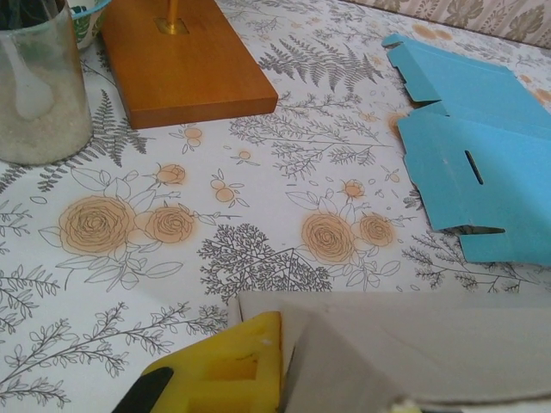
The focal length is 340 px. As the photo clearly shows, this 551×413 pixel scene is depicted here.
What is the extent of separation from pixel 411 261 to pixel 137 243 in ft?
0.616

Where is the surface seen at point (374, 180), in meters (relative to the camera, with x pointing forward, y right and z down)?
(0.284, 0.082, -0.023)

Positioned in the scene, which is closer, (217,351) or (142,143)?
(217,351)

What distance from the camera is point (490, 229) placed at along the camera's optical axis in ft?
0.870

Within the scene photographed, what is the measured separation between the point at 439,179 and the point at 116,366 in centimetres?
26.9

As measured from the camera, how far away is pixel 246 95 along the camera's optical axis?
0.892 ft

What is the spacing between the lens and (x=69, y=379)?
15.0 centimetres

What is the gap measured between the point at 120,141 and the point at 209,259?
10.8 centimetres

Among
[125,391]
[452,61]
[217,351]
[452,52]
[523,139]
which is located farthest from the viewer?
[452,52]

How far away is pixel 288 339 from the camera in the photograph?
0.075 meters

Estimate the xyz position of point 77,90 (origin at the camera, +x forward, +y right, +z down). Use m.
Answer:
(0.194, -0.117, -0.068)

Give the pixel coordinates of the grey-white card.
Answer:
[413, 344]

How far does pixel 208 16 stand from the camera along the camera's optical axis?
327mm

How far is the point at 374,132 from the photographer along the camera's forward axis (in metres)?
0.323

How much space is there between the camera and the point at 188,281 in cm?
19.1

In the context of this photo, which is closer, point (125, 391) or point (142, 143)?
point (125, 391)

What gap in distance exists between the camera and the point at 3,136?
0.183 m

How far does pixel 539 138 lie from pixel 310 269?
33.1 cm
